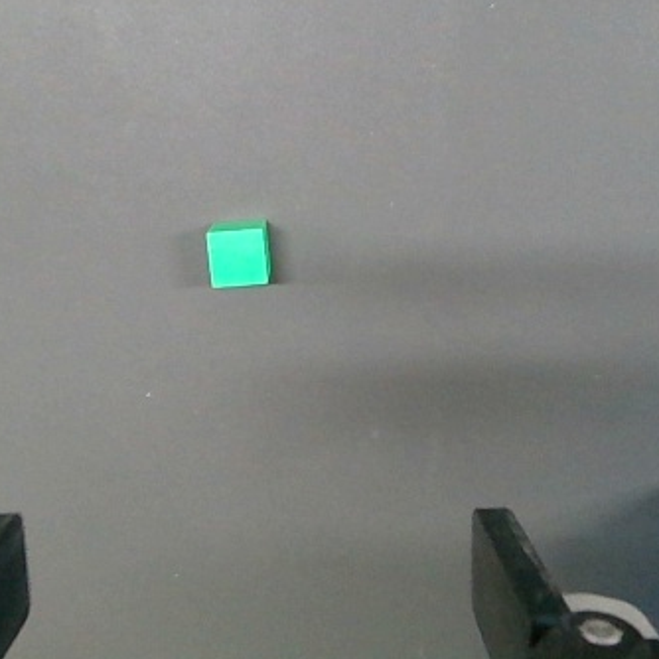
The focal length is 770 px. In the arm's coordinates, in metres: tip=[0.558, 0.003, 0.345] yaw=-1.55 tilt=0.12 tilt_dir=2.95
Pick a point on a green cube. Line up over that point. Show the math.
Green cube: pixel (239, 259)
Going straight down, the gripper lands at: (298, 259)
Gap right in the picture: about -0.035 m
Gap up in the picture: about 0.007 m
Picture right, in the arm's axes = (cos(yaw), sin(yaw)) = (cos(-1.55), sin(-1.55)) = (0.021, -1.000)
Picture up, in the arm's axes = (-sin(yaw), cos(yaw)) = (1.000, 0.021)
Move = gap right * picture right + gap up * picture up = -0.035 * (0.021, -1.000) + 0.007 * (1.000, 0.021) = (0.006, 0.035) m
New position = tip + move = (0.558, 0.003) + (0.006, 0.035) = (0.564, 0.038) m
Length of the move = sqrt(0.006^2 + 0.035^2) = 0.036 m
Lined up before the move (within 0.02 m)? 0.036 >= 0.02, so no
